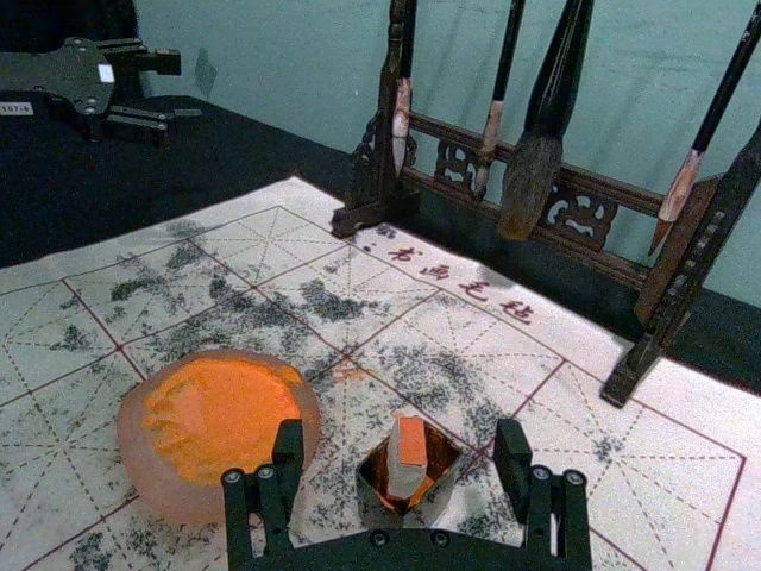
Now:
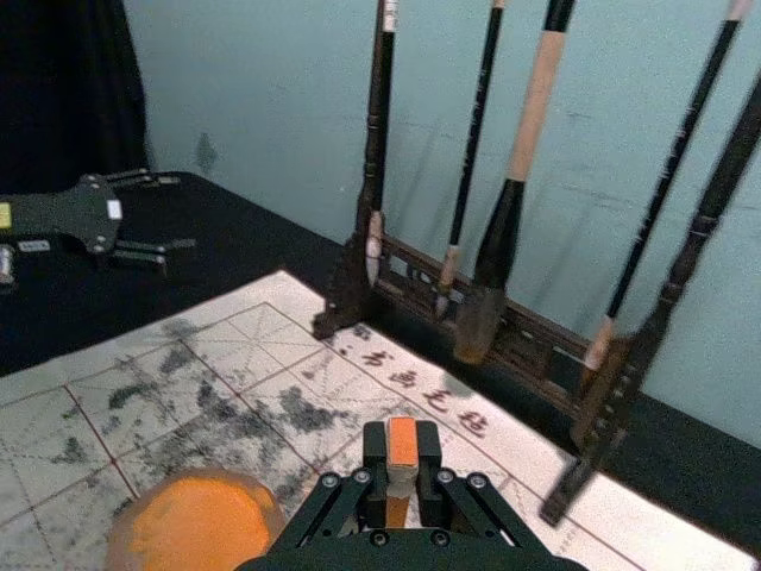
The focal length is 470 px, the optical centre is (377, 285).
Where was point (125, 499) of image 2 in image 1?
[134, 383]
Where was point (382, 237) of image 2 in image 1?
[410, 113]
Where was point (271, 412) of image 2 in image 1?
[292, 303]
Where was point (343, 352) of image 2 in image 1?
[367, 249]
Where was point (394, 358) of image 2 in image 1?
[423, 254]
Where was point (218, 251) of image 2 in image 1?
[223, 162]
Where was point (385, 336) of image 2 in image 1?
[412, 234]
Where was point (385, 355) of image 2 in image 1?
[414, 251]
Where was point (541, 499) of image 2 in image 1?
[602, 382]
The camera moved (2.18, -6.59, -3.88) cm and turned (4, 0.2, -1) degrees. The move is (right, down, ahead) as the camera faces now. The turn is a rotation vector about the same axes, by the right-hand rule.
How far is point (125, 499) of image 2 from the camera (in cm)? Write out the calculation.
In image 1: (134, 383)
Lens distortion: small
Corrected for the turn = (134, 383) rotated by (-4, -0.2, 1) degrees = (126, 414)
Disparity in y = 414 − 499 = -85 px
Pixels from centre = 414 − 285 = 129 px
Depth = (focal length × move down − pixels from centre × move ahead) / disparity = (470 × (-6.59) − 129 × (-3.88)) / (-85) = (-3097.3 − (-500.52)) / (-85) = -2596.78 / (-85) = 30.6 cm
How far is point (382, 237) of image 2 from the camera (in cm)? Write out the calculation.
In image 1: (410, 113)
Lens distortion: small
Corrected for the turn = (410, 113) rotated by (-4, -0.2, 1) degrees = (410, 150)
Disparity in y = 150 − 237 = -87 px
Pixels from centre = 150 − 285 = -135 px
Depth = (focal length × move down − pixels from centre × move ahead) / disparity = (470 × (-6.59) − (-135) × (-3.88)) / (-87) = (-3097.3 − 523.8) / (-87) = -3621.1 / (-87) = 41.6 cm
